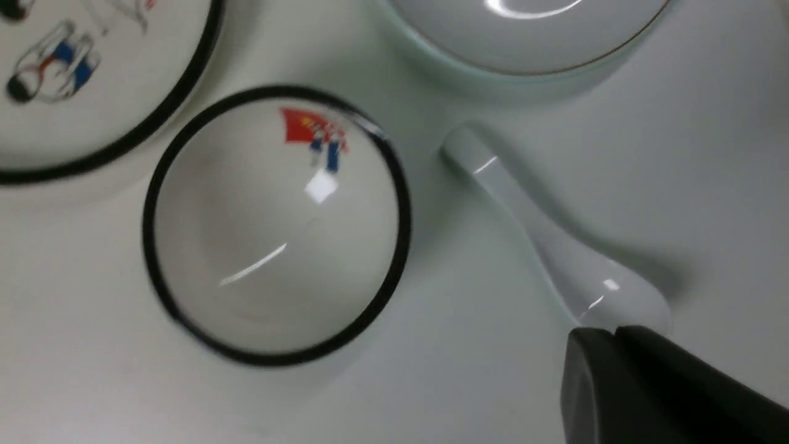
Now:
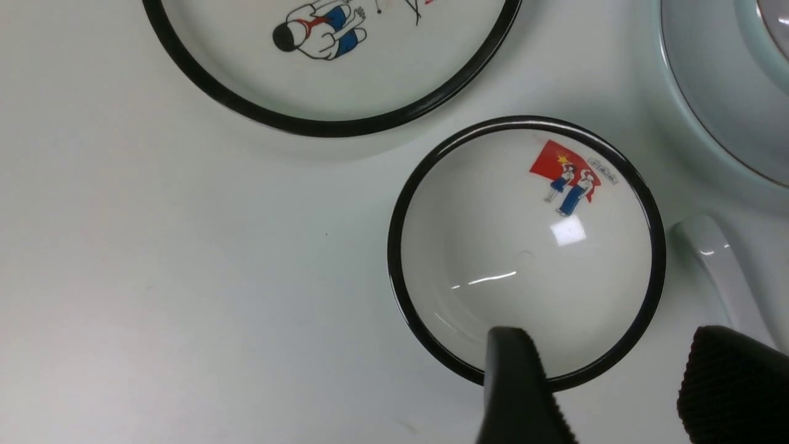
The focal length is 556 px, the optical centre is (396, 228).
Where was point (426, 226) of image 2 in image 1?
[194, 230]
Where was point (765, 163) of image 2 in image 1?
[496, 66]
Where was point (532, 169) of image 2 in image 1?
[288, 138]
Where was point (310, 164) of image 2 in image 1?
[86, 208]
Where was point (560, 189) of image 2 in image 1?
[319, 148]
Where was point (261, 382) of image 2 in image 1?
[109, 427]
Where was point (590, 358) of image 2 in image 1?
[372, 296]
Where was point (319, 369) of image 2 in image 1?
[161, 395]
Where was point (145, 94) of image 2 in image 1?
out of view
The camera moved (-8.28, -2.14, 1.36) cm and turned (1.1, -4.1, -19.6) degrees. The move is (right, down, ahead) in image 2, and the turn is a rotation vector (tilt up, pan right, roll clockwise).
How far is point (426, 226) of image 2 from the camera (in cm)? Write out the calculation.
In image 1: (194, 230)
Lens distortion: small
Corrected for the turn = (194, 230) rotated by (-1.1, 4.1, 19.6) degrees = (246, 181)
Shift in x = 246 - 426 = -180 px
Pixels from centre = 246 - 396 = -150 px
Depth = (focal length · move right - pixels from centre · move ahead) / shift = (556 · (-8.28) - (-150) · 1.36) / (-180) = (-4603.68 - (-204)) / (-180) = -4399.68 / (-180) = 24.4 cm
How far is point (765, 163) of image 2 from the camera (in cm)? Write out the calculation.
In image 1: (496, 66)
Lens distortion: small
Corrected for the turn = (496, 66) rotated by (-1.1, 4.1, 19.6) degrees = (584, 125)
Shift in x = 584 - 765 = -181 px
Pixels from centre = 584 - 396 = 188 px
Depth = (focal length · move right - pixels from centre · move ahead) / shift = (556 · (-8.28) - 188 · 1.36) / (-181) = (-4603.68 - 255.68) / (-181) = -4859.36 / (-181) = 26.8 cm
